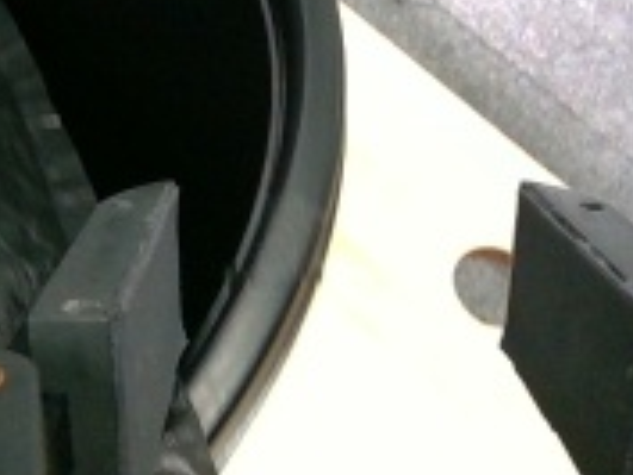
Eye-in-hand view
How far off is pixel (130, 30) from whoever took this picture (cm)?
21.5 centimeters from the camera.
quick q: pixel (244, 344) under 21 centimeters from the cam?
Yes.
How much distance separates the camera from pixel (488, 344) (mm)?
Its depth is about 419 millimeters.
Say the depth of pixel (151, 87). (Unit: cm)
21.9 centimeters.
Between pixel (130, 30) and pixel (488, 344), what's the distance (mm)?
I'd say 274 millimeters.
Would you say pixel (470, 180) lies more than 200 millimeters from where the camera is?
Yes.
